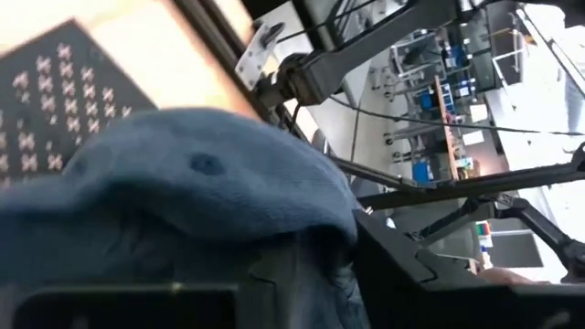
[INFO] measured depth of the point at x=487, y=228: 361.6 centimetres
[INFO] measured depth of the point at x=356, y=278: 9.5 centimetres
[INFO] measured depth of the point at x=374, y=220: 9.3 centimetres
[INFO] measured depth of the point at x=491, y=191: 60.7 centimetres
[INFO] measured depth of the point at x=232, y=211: 8.6 centimetres
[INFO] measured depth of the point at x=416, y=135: 474.1 centimetres
